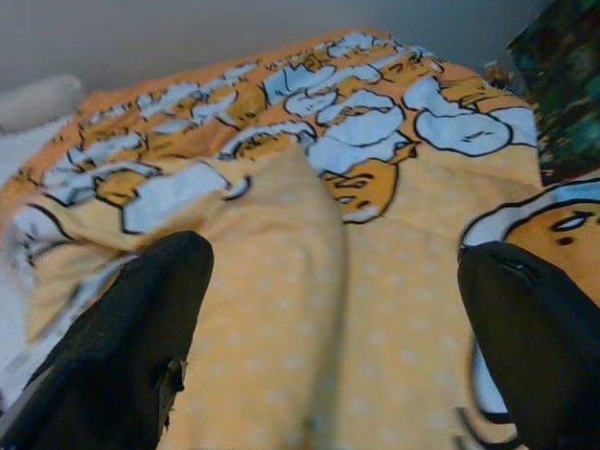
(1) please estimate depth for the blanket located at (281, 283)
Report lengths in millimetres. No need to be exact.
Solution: 312mm
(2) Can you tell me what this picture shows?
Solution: Two dark gripper fingers reach over rumpled yellow and orange bedding printed with pale dots and cartoon characters, with a plain grey wall behind.
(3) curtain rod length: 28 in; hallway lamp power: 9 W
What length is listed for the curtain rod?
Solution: 28 in
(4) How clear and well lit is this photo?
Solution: It is rather dim and soft, with some blur and grain.
